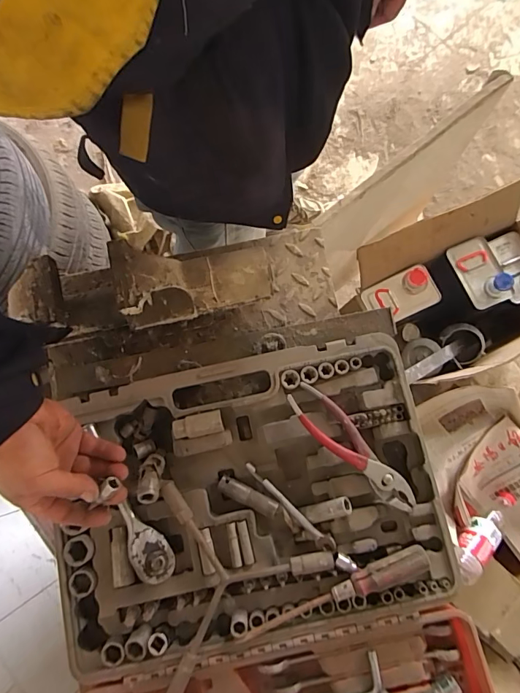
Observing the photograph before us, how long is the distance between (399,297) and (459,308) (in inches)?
10.68

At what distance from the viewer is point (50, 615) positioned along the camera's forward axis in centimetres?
94.8

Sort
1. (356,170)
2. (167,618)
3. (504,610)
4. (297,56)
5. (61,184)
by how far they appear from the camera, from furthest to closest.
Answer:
(356,170), (61,184), (504,610), (167,618), (297,56)

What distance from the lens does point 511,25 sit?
62.27 inches

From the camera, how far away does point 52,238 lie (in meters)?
0.951

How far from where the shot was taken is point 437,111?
4.873ft

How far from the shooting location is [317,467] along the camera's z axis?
532mm

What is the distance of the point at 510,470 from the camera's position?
93.6 centimetres

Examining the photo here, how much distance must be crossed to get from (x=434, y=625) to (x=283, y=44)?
621 millimetres

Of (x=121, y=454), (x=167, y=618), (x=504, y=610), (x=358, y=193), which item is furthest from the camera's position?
(x=504, y=610)

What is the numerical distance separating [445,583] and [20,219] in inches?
36.86

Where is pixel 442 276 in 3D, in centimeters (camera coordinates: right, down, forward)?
(53.2, -20.5, 121.6)

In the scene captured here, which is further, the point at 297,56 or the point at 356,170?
the point at 356,170

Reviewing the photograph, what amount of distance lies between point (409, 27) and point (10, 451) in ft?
6.357

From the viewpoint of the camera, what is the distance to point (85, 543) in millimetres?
506

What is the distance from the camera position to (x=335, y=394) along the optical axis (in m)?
0.535

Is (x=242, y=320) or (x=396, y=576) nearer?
(x=396, y=576)

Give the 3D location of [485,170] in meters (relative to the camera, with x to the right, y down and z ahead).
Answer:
(0.776, -0.608, 1.441)

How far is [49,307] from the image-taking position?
1.530 feet

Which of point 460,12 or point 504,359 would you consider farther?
point 460,12

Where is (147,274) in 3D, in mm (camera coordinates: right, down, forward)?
(-128, -82, 476)

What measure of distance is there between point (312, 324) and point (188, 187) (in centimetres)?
25.5

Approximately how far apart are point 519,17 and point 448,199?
823mm
